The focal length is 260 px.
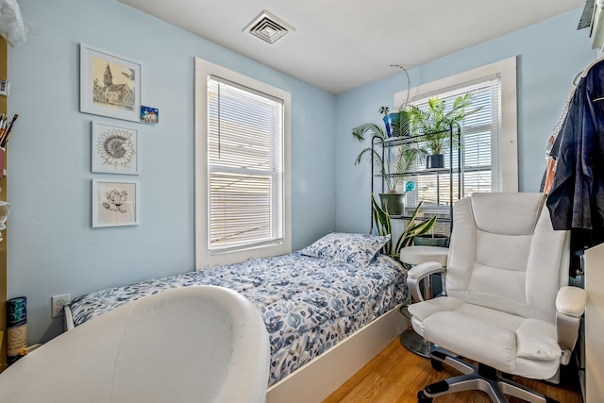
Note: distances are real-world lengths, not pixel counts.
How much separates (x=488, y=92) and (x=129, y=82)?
2.89 m

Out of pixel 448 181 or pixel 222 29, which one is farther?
pixel 448 181

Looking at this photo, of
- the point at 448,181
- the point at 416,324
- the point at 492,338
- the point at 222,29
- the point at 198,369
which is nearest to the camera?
the point at 198,369

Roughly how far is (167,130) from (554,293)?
2649 millimetres

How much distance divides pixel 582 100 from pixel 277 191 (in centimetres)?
227

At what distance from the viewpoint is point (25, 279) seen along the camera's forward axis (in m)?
1.49

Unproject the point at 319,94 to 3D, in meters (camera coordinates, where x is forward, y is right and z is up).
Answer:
(3.25, 0.21, 1.31)

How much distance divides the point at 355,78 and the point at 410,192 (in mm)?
1402

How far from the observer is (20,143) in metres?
1.48

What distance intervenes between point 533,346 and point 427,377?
77 cm

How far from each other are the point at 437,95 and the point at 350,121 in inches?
39.4

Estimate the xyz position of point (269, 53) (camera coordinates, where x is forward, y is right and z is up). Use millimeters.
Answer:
(2455, -302, 1374)

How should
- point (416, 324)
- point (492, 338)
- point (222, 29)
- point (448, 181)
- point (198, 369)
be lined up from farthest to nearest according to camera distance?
point (448, 181) > point (222, 29) > point (416, 324) > point (492, 338) > point (198, 369)

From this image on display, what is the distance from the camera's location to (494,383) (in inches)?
54.0

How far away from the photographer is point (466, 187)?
244 cm

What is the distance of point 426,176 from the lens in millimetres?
2678

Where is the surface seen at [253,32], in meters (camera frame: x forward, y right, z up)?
(2.12, -0.39, 1.35)

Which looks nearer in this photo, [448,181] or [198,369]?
[198,369]

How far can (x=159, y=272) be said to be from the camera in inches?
78.7

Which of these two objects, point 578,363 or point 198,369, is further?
point 578,363

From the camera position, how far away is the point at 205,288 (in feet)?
2.72

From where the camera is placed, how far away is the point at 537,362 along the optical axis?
1.07 meters

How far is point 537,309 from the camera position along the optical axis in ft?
4.65
